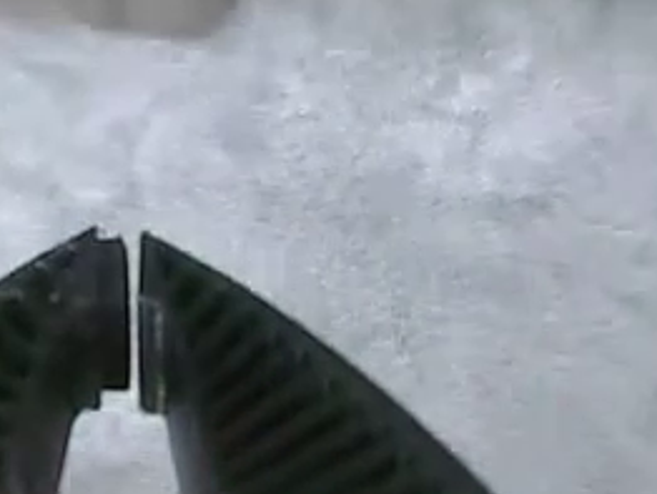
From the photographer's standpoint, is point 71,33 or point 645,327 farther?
point 645,327

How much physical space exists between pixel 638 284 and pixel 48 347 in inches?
3.80

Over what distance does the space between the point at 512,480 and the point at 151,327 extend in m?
0.105

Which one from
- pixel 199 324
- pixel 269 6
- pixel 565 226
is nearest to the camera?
pixel 199 324

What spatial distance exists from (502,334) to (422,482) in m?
0.089

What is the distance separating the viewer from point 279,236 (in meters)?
0.172

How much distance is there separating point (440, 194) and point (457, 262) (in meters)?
0.014

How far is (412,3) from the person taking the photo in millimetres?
141

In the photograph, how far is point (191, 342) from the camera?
11.8 cm

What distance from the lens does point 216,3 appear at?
0.466 ft

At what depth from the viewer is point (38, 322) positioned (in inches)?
4.55

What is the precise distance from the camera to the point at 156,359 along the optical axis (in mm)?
124

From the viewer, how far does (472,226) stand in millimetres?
169

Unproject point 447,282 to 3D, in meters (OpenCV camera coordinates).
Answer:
(0.018, 0.005, 0.177)

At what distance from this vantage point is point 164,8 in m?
0.142

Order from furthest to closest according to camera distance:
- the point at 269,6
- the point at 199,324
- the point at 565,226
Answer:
the point at 565,226 → the point at 269,6 → the point at 199,324

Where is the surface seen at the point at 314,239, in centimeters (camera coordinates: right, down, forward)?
(-0.2, -0.1, 17.2)

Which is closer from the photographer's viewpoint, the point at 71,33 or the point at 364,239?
the point at 71,33

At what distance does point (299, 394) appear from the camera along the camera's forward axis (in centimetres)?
10.9

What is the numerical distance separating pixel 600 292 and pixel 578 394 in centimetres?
2.4

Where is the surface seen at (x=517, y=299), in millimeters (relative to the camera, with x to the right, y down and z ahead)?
(28, 8, 179)

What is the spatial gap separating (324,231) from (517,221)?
2.8cm

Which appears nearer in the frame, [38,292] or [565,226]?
[38,292]
